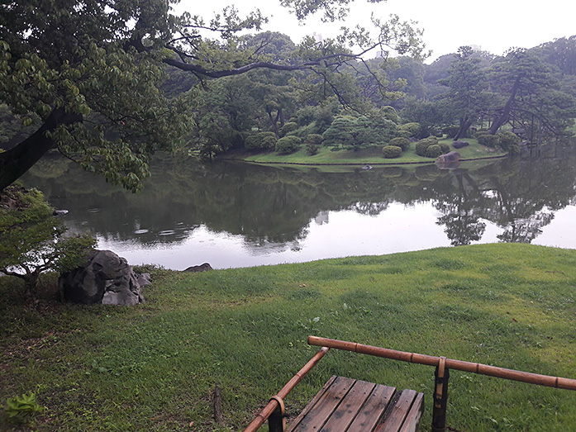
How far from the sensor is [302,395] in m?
3.53

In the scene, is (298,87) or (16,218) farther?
(298,87)

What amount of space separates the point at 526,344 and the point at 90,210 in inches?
629

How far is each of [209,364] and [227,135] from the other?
34.7 metres

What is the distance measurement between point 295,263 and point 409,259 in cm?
233

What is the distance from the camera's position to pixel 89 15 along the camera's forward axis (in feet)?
17.8

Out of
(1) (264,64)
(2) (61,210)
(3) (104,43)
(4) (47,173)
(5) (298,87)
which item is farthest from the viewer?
(4) (47,173)

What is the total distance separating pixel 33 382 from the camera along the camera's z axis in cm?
381

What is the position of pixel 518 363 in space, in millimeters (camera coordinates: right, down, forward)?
(2167, 1391, 3809)

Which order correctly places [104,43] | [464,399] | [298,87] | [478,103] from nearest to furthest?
[464,399] → [104,43] → [298,87] → [478,103]

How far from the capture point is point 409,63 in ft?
168

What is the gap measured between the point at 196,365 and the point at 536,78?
37699 mm

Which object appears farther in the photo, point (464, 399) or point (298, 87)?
point (298, 87)

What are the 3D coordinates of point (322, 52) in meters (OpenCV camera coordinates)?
(0.78, -3.69, 9.12)

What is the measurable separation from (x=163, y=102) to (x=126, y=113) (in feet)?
3.36

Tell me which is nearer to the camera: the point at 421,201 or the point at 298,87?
the point at 298,87

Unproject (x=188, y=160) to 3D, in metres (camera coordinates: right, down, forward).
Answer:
(-9.59, -5.31, 38.84)

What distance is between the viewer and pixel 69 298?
573 centimetres

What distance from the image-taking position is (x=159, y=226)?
13.5 m

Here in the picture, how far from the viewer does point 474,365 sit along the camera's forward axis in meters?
2.30

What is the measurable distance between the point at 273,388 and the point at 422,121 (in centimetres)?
3688

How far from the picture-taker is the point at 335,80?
9594 millimetres

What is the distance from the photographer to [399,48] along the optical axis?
8.98 meters
